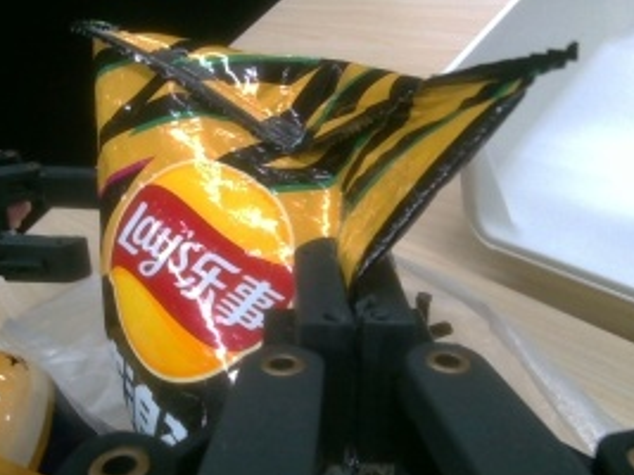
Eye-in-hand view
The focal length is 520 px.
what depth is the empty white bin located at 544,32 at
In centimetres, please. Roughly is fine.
approximately 29 centimetres

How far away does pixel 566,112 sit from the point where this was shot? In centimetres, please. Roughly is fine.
approximately 31 centimetres

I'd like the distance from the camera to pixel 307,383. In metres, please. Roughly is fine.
approximately 0.07 metres

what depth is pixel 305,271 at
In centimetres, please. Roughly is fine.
approximately 10 centimetres

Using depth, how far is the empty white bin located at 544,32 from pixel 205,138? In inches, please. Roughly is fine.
approximately 9 inches

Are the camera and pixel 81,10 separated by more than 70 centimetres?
yep

